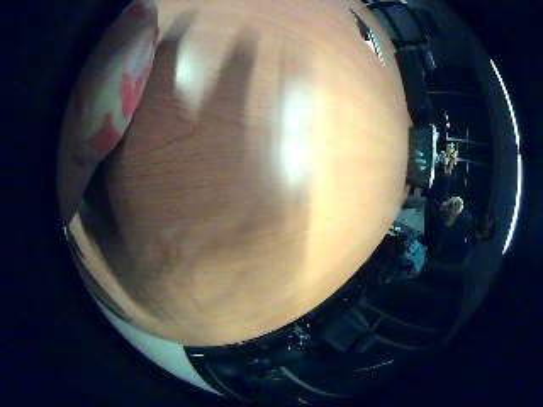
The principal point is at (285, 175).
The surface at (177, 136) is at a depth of 6 centimeters.
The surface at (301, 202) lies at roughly 12 centimeters from the camera.
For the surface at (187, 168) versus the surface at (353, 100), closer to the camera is the surface at (187, 168).
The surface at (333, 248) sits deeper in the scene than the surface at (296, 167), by 6 centimeters.
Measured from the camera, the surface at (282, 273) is 12 centimeters away.
